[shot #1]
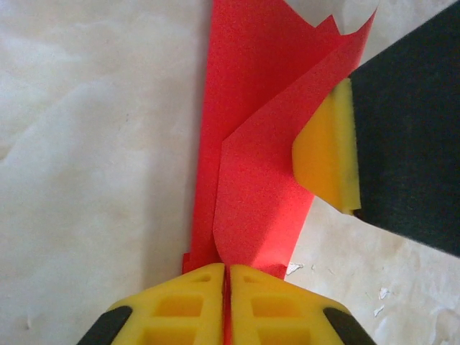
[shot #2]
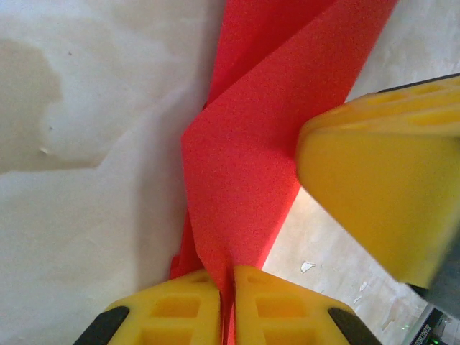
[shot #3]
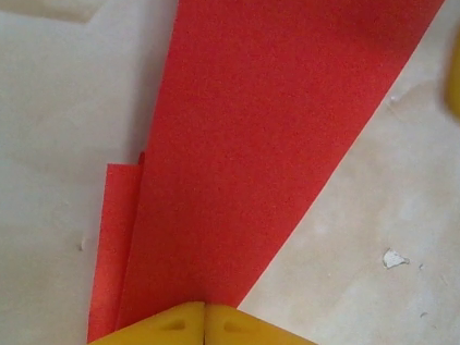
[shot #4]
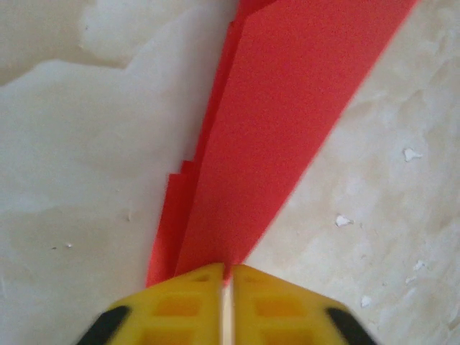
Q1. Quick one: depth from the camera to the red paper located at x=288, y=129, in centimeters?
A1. I'd say 9.0 centimeters.

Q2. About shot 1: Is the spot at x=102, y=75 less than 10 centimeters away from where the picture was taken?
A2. yes

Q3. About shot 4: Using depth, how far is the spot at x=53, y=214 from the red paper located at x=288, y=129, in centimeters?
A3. Around 7.1 centimeters.

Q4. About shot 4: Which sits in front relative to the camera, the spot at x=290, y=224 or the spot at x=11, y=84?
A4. The spot at x=11, y=84, by the look of it.

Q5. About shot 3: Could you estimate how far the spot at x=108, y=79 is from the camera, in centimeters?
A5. About 7.6 centimeters from the camera.

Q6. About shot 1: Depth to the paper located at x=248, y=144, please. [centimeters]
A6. 10.3 centimeters, roughly.

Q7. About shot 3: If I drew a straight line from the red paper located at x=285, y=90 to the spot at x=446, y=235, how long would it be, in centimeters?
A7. Roughly 8.5 centimeters.

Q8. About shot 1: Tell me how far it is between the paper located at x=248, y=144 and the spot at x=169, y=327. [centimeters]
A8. 6.5 centimeters

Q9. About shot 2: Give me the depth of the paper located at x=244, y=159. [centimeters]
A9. Close to 8.3 centimeters.

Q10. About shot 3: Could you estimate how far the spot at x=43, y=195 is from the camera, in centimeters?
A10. It's 7.3 centimeters away.

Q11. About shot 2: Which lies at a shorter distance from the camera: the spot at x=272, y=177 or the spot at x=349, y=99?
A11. Should be the spot at x=272, y=177.

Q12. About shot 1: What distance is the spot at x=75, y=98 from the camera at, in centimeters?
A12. Estimated at 7.4 centimeters.

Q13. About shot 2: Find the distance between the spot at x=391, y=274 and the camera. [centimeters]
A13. Depth: 6.1 centimeters.

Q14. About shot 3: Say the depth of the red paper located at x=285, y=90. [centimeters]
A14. About 9.0 centimeters.

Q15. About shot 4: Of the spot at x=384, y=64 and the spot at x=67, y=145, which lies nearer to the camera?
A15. The spot at x=67, y=145, it seems.

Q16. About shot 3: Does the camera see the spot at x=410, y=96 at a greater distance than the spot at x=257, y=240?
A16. yes

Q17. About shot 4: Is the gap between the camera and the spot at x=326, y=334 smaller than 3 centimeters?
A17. no

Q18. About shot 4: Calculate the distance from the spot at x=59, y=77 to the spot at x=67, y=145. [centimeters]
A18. They're about 1.6 centimeters apart.

